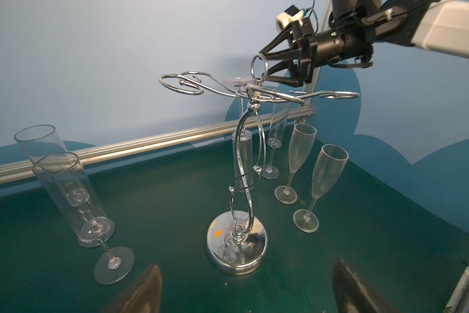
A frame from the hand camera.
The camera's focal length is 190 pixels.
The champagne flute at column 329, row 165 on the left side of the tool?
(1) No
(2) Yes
1
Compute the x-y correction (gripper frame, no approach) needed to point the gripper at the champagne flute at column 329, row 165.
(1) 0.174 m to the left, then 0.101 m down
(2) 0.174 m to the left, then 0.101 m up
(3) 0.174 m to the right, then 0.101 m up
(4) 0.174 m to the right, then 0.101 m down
4
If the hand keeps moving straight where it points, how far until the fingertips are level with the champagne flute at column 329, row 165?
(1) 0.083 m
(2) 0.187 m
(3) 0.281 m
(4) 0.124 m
3
